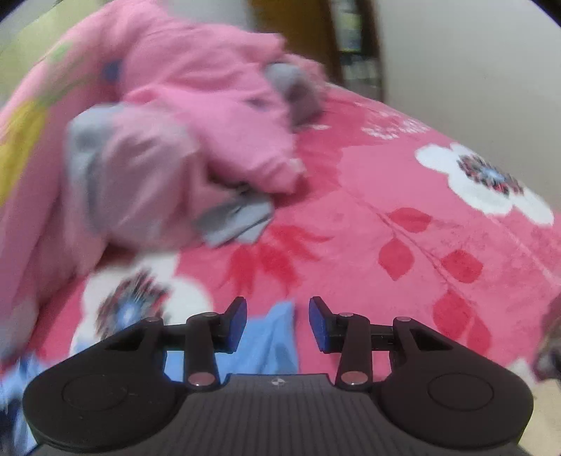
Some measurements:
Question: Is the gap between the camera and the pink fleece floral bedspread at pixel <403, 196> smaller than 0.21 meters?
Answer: no

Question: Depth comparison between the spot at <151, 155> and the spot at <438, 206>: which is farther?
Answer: the spot at <438, 206>

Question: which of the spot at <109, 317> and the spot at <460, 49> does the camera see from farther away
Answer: the spot at <460, 49>

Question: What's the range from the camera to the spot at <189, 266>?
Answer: ~0.313 meters

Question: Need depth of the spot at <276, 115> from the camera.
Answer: ~0.372 meters

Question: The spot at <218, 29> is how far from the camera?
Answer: ~0.352 meters

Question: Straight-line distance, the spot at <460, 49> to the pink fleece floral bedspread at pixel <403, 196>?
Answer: ~1.096 meters

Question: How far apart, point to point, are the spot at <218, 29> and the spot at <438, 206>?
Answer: ~0.464 meters

